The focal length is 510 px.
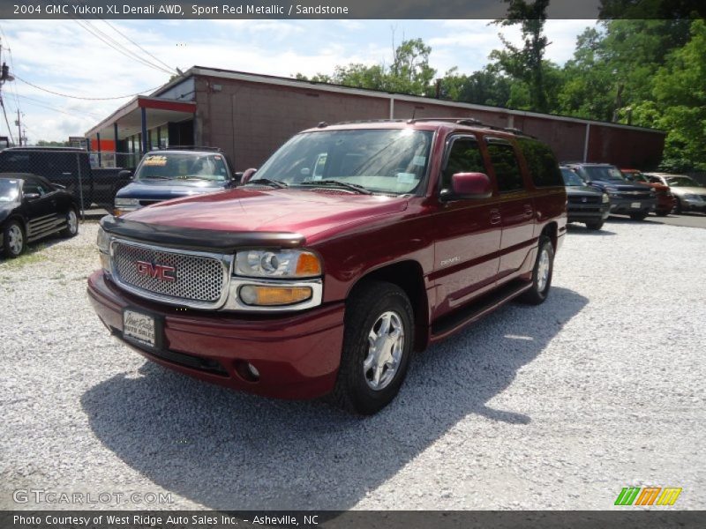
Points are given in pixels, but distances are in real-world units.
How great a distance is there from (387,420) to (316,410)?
477mm

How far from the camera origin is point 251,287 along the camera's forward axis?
8.38ft

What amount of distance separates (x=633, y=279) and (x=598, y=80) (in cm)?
5657

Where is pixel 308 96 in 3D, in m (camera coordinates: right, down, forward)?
(-1.67, -6.31, 19.05)

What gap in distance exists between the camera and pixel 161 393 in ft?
11.5

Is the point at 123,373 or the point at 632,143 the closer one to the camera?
the point at 123,373

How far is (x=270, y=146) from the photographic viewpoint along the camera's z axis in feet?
60.5

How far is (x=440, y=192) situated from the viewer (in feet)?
11.7

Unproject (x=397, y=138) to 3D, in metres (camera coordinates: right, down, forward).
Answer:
(0.34, -0.97, 3.92)

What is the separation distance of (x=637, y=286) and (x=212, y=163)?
7.62 m

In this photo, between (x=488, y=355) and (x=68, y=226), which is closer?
(x=488, y=355)

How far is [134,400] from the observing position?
3.39 metres

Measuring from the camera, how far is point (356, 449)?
2873 mm

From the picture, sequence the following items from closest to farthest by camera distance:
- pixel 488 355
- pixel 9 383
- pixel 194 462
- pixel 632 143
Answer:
pixel 194 462
pixel 9 383
pixel 488 355
pixel 632 143

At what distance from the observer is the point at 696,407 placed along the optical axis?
3.47 metres

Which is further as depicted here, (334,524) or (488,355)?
(488,355)

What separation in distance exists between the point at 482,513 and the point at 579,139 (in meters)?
31.8

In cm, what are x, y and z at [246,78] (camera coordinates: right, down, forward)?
(-361, -631, 1723)

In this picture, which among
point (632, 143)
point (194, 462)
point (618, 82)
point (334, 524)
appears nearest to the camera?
point (334, 524)

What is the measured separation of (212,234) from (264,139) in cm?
1641

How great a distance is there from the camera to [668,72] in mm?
31641

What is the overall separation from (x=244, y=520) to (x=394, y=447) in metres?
0.95

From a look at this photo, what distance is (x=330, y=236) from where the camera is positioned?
2.67m
